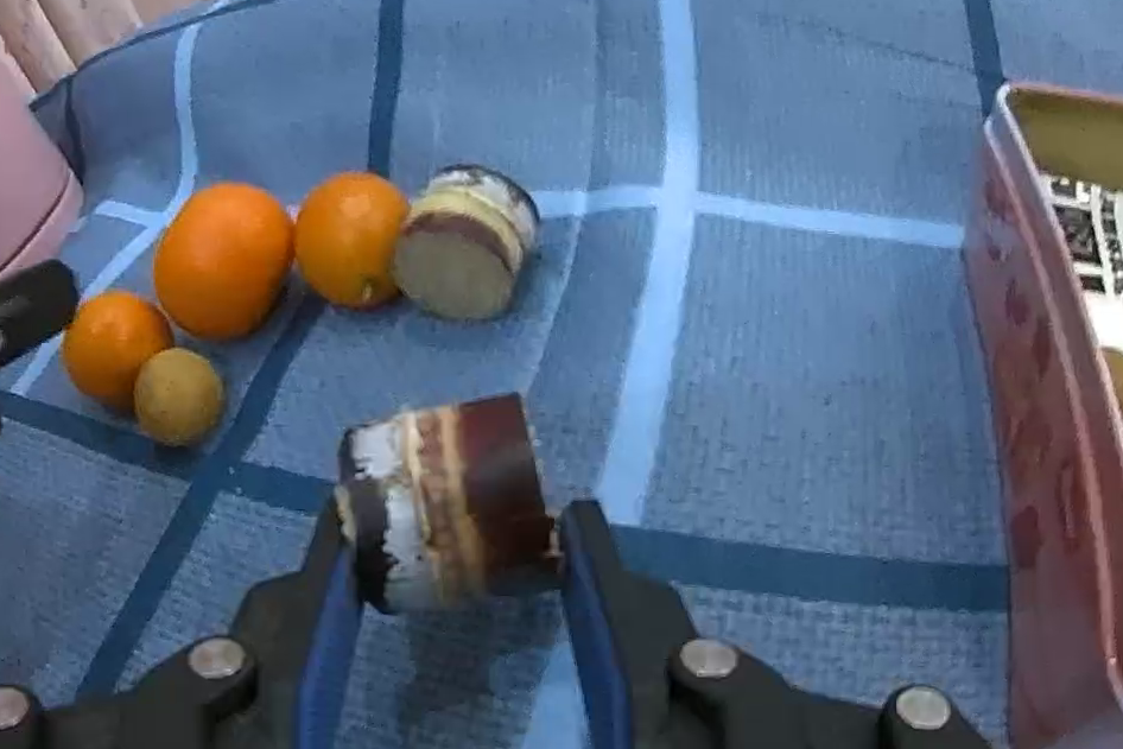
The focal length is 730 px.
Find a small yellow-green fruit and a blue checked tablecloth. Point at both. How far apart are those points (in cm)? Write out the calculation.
Small yellow-green fruit: pixel (177, 397), depth ≈ 18.1 cm
Blue checked tablecloth: pixel (776, 264), depth ≈ 17.4 cm
Offset in the image plane ≈ 16.0 cm
Depth offset = 18.1 - 17.4 = 0.7 cm
Straight-line distance = √(offset in the image plane² + depth offset²) = √(16.0² + 0.7²) = 16.0 cm
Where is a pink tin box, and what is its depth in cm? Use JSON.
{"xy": [1061, 477], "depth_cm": 8.9}
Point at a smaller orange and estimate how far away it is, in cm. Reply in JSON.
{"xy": [118, 349], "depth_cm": 19.5}
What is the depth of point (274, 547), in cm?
15.9
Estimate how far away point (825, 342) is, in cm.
15.5
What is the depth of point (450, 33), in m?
0.243
